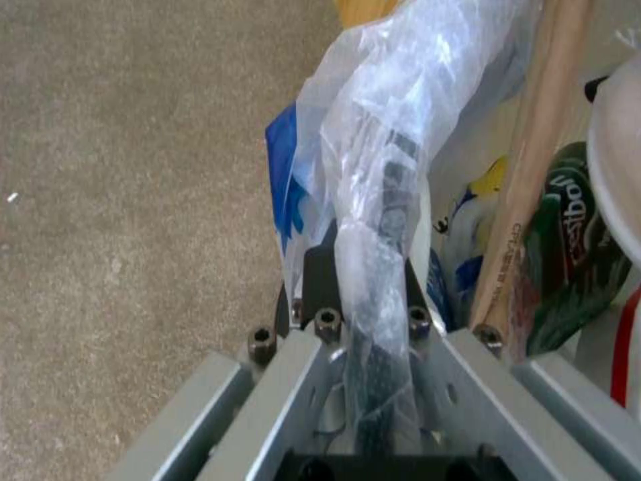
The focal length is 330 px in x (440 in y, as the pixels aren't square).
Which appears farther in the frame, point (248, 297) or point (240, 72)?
point (240, 72)

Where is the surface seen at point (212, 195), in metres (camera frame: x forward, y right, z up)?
(0.468, -0.155, 0.048)

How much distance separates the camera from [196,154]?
0.48 m

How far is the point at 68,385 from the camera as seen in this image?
0.37 metres

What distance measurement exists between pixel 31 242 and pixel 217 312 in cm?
23.6

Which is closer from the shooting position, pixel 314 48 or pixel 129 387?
pixel 129 387

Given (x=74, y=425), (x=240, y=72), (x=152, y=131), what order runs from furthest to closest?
(x=240, y=72)
(x=152, y=131)
(x=74, y=425)

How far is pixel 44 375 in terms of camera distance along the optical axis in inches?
14.33

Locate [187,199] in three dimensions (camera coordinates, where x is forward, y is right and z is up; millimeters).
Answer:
(459, -187, 44)

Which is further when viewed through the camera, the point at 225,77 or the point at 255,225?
the point at 225,77

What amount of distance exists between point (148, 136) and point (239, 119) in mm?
134

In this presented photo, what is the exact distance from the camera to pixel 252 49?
0.56m

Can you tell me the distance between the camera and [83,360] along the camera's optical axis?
37.7cm

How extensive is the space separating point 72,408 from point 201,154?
28.5 centimetres

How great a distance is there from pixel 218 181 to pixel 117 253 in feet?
0.49

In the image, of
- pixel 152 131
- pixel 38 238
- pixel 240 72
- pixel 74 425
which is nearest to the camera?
pixel 74 425

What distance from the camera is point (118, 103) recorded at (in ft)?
1.57

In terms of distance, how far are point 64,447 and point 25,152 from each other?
292 mm

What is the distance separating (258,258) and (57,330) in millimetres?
244

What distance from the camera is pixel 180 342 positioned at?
0.41 m

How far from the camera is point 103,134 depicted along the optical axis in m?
0.46

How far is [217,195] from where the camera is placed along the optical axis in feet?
1.54

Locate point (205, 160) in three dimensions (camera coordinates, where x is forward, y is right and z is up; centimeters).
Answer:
(48.1, -17.0, 8.8)
